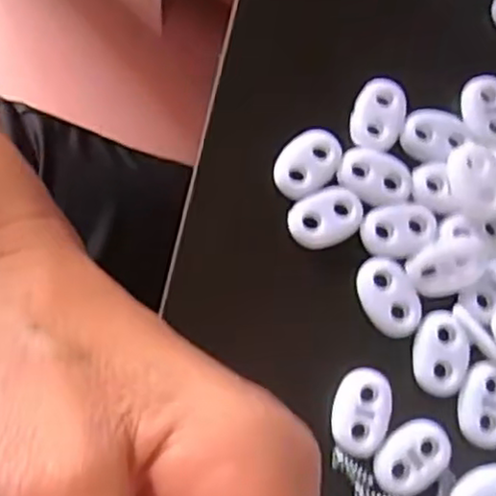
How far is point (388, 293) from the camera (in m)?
0.201
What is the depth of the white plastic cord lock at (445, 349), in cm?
19.9
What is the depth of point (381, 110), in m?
0.213
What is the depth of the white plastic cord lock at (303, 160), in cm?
20.9
